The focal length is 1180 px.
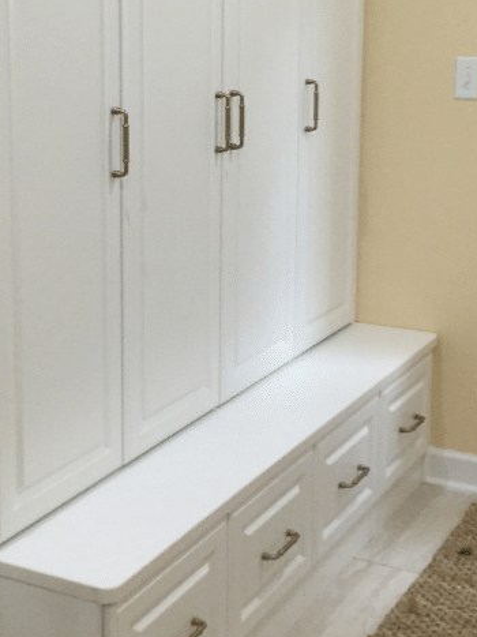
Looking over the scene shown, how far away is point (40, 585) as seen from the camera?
2.04 m

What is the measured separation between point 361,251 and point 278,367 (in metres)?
0.60

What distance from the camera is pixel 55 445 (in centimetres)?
223

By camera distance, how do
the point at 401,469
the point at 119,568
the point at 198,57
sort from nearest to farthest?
the point at 119,568, the point at 198,57, the point at 401,469

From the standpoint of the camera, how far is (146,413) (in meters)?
2.53

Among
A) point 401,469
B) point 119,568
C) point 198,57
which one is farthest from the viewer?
point 401,469

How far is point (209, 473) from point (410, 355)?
1021 mm

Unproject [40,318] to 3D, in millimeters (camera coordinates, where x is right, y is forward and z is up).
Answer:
(-357, 2127, 1)

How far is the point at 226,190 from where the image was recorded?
2.72 m

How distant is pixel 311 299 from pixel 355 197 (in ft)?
1.26

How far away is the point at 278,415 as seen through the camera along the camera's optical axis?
281 cm

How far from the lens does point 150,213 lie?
7.95ft

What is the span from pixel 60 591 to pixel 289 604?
855mm

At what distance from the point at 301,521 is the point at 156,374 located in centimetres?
51

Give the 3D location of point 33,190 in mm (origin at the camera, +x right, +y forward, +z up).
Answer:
(-360, 2053, 224)

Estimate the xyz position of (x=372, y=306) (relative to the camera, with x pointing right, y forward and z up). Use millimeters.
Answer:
(403, 3581, 39)

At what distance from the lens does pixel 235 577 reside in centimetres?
245

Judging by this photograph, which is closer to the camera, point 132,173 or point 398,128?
point 132,173

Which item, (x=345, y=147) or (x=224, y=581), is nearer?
(x=224, y=581)

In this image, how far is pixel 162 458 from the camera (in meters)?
2.54

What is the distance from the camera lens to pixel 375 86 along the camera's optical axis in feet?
11.2

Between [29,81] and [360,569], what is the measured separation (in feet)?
5.28

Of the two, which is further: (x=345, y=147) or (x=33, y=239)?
(x=345, y=147)
